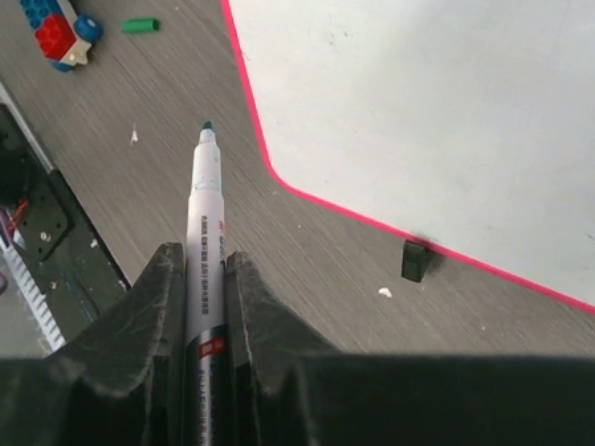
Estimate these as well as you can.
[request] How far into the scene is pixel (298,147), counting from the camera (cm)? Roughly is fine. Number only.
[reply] 39
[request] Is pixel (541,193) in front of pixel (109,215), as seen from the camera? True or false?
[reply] True
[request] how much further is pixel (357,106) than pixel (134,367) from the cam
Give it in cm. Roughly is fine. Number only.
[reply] 26
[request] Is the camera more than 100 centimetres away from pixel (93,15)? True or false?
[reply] False
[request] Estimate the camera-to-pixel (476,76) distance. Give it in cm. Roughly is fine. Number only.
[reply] 27
